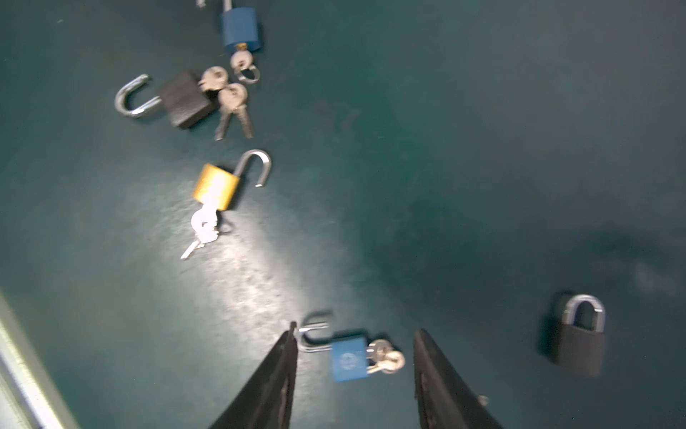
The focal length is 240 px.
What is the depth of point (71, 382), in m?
0.17
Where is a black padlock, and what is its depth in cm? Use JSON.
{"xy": [580, 344], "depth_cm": 16.8}
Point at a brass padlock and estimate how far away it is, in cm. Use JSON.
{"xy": [218, 183], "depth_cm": 16.8}
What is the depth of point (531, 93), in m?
0.19
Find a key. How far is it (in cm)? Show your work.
Position in the image: (215, 76)
Edges: (200, 79), (228, 77)
Size in the image = sqrt((228 - 200)**2 + (79 - 77)**2) = 28 px
Real size ~ 2.0 cm
Distance = focal length * real size / size in the image = 240 * 2.0 / 28 = 17.1 cm
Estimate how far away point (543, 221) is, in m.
0.18
